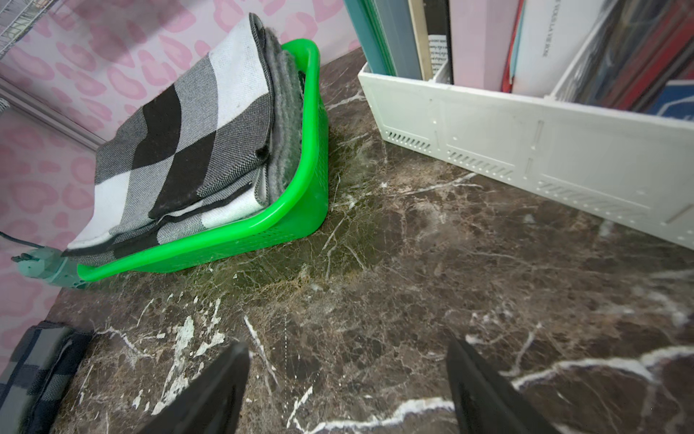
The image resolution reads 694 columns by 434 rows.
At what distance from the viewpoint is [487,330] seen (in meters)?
0.186

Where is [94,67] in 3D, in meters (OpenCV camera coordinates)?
(-0.535, -0.300, 0.519)

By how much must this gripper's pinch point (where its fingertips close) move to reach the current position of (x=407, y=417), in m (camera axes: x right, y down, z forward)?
(0.048, 0.091, 0.090)

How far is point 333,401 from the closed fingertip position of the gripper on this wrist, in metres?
0.152

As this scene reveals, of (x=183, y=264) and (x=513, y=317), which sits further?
(x=183, y=264)

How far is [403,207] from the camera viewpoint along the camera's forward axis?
26.1 cm

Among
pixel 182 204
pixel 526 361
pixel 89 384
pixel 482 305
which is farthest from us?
pixel 89 384

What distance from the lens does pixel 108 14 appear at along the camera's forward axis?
440mm

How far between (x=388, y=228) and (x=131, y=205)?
1.052 ft

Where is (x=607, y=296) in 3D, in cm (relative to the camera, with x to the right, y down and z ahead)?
(18.0, 5.0, 16.5)

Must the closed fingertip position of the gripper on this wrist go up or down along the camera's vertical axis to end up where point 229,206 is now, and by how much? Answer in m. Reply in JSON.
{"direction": "up", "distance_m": 0.061}

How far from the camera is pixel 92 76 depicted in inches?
21.04

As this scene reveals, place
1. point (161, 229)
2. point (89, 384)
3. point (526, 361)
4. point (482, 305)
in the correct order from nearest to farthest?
point (526, 361) < point (482, 305) < point (161, 229) < point (89, 384)

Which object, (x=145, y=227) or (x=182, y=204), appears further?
(x=145, y=227)

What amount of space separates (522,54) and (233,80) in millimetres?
295

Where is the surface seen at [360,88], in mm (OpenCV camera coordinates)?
(27, -190, 381)

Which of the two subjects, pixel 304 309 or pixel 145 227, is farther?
pixel 145 227

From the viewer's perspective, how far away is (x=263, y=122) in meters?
0.246

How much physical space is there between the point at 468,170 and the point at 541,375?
166 mm

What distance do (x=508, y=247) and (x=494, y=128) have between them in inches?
3.59

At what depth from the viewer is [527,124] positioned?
164mm

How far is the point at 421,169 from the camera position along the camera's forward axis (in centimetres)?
27.1

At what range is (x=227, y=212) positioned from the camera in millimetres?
230

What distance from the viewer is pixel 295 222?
9.98 inches

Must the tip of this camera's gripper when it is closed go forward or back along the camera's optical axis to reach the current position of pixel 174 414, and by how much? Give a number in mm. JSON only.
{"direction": "back", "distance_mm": 28}

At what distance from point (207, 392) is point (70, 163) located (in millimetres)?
894

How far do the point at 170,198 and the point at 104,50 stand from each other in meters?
0.480
